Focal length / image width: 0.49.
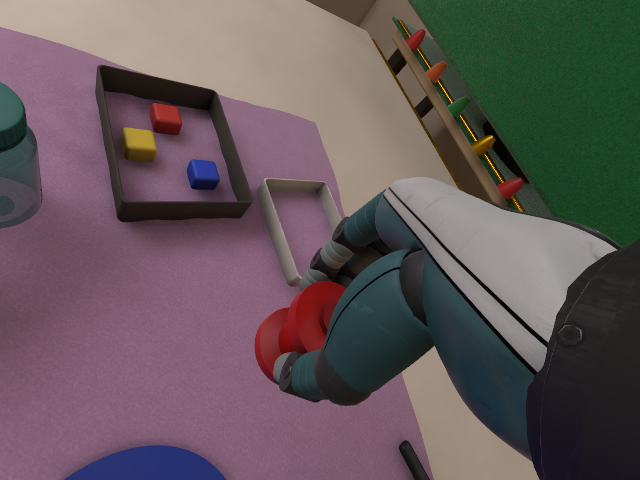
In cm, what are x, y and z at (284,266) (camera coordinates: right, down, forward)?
(-4.8, 3.6, 44.0)

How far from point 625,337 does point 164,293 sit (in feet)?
1.24

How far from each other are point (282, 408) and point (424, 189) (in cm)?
33.3

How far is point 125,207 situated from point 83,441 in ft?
0.69

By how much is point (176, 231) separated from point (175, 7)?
0.48m

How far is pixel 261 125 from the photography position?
575 mm

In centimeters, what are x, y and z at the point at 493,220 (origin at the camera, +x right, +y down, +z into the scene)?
(4.0, -0.4, 7.5)

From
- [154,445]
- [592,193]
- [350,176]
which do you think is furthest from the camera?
[592,193]

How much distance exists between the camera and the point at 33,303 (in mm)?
287

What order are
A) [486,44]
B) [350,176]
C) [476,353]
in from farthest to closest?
[486,44]
[350,176]
[476,353]

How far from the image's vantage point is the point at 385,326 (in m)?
0.09

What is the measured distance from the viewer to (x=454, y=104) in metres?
0.96

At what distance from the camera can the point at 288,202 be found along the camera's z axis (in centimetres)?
51.3

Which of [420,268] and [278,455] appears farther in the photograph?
[278,455]

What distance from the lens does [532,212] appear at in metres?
0.94

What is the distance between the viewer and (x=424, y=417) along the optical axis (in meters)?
0.47

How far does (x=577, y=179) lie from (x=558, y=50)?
30.1 centimetres

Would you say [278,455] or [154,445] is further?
[278,455]

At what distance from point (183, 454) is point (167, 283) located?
0.542 feet

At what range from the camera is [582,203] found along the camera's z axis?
2.407 feet

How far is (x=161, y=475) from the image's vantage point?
0.27m

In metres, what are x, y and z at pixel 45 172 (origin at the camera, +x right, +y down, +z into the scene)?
(-0.290, -0.071, 0.344)

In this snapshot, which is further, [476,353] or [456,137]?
[456,137]
